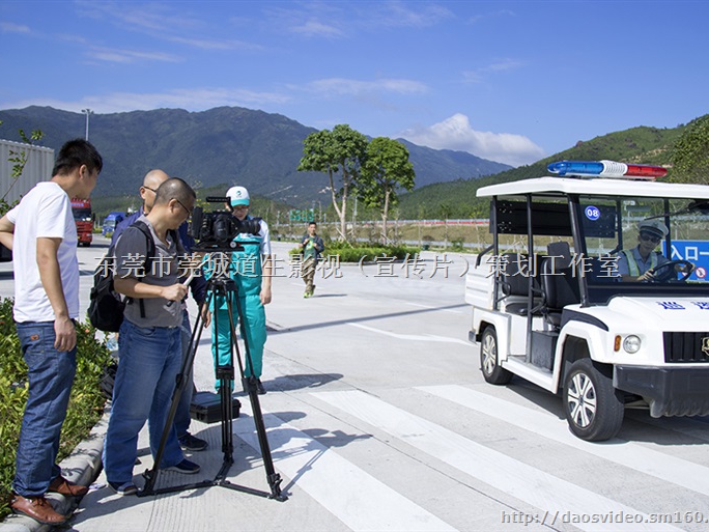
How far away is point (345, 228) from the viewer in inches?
1543

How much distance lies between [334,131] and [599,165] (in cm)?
3071

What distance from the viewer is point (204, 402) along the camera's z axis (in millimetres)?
5078

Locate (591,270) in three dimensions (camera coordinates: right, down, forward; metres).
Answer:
(2.13, 0.04, 6.30)

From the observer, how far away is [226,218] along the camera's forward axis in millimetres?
4757

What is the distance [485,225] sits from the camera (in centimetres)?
4634

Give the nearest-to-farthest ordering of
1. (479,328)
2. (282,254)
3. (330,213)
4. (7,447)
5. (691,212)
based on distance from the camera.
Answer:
(7,447)
(691,212)
(479,328)
(282,254)
(330,213)

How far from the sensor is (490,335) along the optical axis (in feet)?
25.7

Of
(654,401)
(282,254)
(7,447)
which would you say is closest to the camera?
(7,447)

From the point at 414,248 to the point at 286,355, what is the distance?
32049 millimetres

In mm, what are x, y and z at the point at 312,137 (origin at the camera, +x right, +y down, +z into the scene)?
(-2218, -6793, 37111)

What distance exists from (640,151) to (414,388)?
76.4 m

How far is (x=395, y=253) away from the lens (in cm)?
3480

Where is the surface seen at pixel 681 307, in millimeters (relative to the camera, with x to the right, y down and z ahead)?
(2701, 342, 5777)

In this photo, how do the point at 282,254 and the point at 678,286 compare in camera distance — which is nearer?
the point at 678,286

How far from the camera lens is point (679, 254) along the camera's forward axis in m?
6.51

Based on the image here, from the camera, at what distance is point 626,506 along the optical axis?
4.56 meters

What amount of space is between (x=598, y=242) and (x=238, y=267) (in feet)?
11.1

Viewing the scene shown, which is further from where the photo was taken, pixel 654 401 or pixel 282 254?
pixel 282 254

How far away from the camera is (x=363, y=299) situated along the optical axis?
17.4 metres

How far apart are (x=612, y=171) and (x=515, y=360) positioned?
2110 mm

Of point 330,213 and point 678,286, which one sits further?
point 330,213

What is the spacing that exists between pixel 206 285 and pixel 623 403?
11.4 feet
